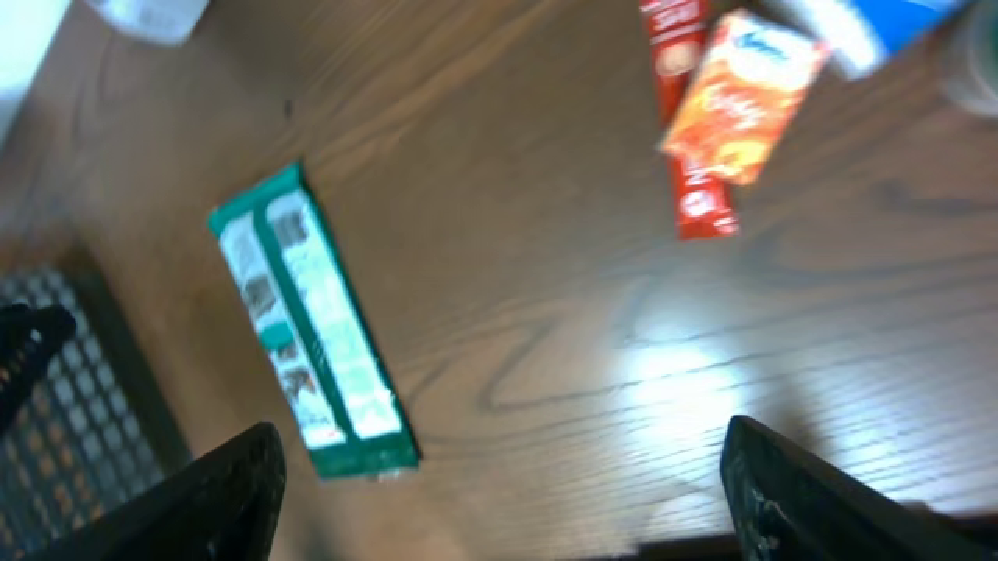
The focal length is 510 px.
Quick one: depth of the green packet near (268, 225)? 0.471 m or so.
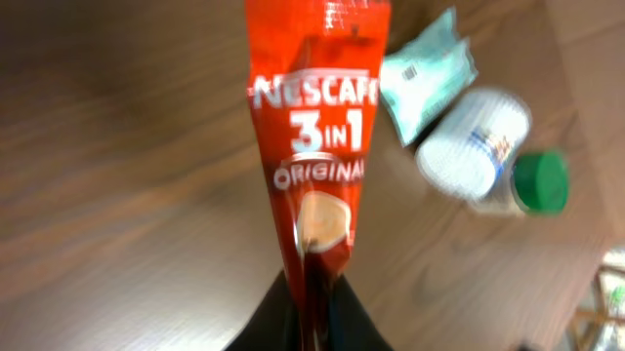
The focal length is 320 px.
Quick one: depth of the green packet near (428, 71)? 0.309 m or so.
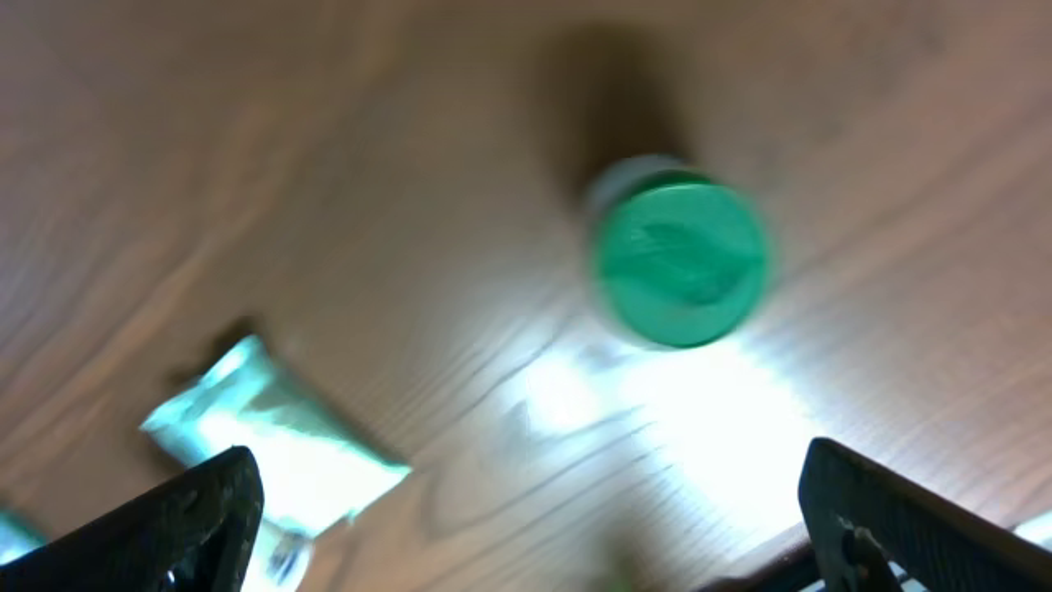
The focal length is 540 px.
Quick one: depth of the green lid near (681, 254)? 0.190 m or so.
